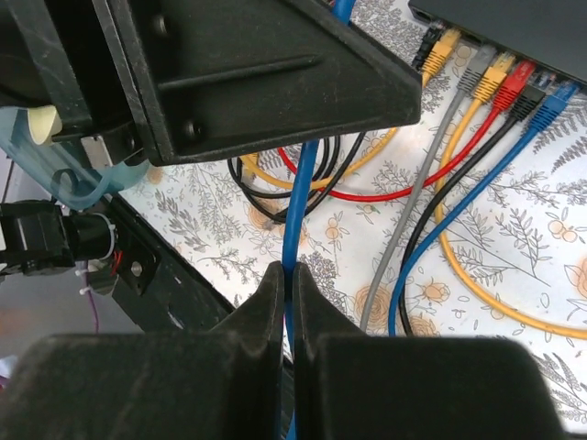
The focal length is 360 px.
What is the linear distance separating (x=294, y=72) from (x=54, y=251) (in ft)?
1.320

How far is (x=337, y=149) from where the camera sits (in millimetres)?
330

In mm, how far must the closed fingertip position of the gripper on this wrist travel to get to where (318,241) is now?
203

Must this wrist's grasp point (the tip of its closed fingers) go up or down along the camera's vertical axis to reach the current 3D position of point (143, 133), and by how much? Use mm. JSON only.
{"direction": "up", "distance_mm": 46}

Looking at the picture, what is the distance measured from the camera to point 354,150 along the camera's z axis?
12.35 inches

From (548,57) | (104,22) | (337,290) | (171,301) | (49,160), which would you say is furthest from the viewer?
(49,160)

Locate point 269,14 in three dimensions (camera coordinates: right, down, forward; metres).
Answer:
(-0.007, -0.059, 0.100)

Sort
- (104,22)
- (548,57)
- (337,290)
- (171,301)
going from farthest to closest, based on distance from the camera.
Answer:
1. (171,301)
2. (337,290)
3. (548,57)
4. (104,22)

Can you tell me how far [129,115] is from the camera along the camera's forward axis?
113 millimetres

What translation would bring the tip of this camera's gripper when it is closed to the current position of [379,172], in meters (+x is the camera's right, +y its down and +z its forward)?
(0.077, -0.064, 0.168)

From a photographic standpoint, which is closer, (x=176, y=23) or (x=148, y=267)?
(x=176, y=23)

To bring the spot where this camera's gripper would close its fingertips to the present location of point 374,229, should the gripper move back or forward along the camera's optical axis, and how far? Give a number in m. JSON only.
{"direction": "forward", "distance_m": 0.173}

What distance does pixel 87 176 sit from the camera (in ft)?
1.577

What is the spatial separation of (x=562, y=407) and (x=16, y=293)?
81.8 centimetres

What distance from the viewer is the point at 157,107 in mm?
103

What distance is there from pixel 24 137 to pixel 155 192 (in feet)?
0.778

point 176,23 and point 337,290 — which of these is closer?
point 176,23

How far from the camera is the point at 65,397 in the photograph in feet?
0.101

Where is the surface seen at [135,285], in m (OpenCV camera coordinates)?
(-0.215, 0.083, 0.487)

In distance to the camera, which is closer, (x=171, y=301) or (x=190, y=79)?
(x=190, y=79)

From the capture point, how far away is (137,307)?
19.45 inches

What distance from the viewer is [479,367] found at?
1.27 inches

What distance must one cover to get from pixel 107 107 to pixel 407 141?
25.2 cm

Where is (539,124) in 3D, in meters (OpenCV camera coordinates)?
(0.168, -0.068, 0.244)

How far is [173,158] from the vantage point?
111 mm

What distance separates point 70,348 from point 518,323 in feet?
1.023

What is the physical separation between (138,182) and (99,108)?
0.405 meters
